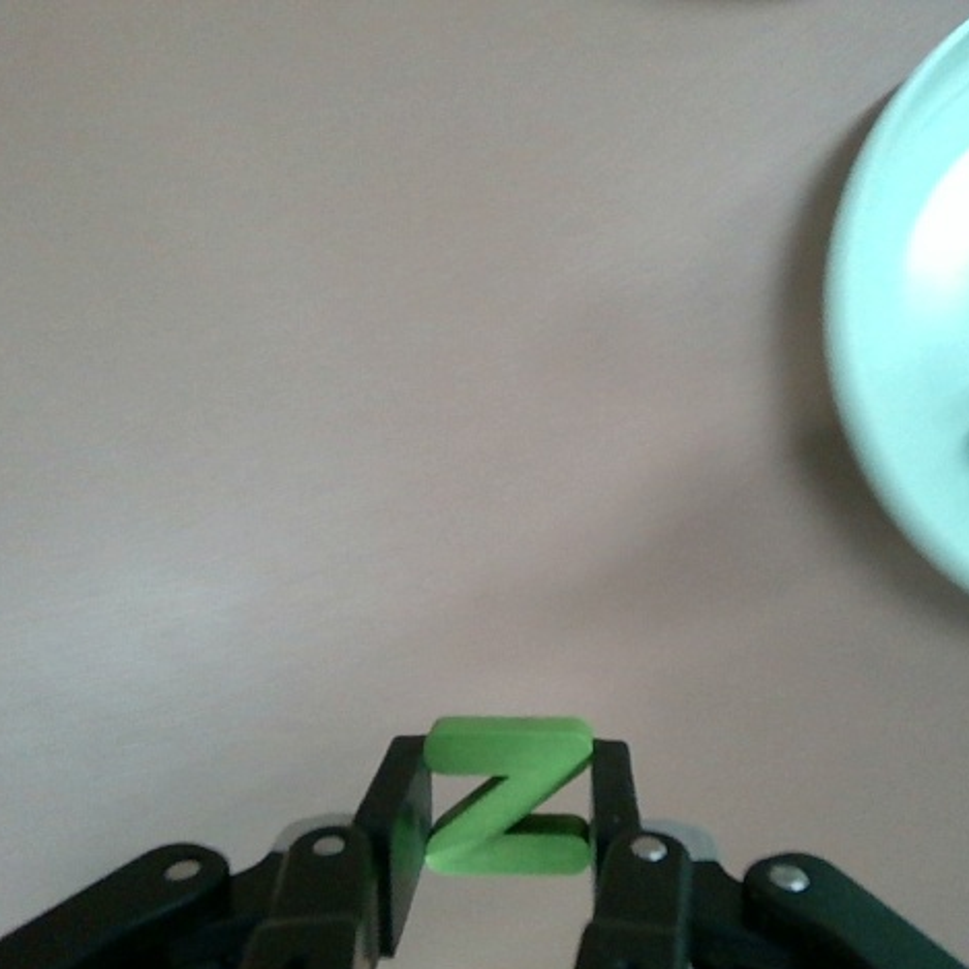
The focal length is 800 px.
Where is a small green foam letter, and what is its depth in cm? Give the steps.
Location: (494, 835)
Edges: (508, 717), (508, 872)
Apparent size = 872 - 717 = 155 px
True size ≈ 3.0 cm
Depth = focal length × true size / apparent size = 800 × 3.0 / 155 = 15.5 cm
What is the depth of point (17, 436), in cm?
24.7
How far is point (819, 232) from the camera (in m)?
0.251
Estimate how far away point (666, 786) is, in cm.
26.2
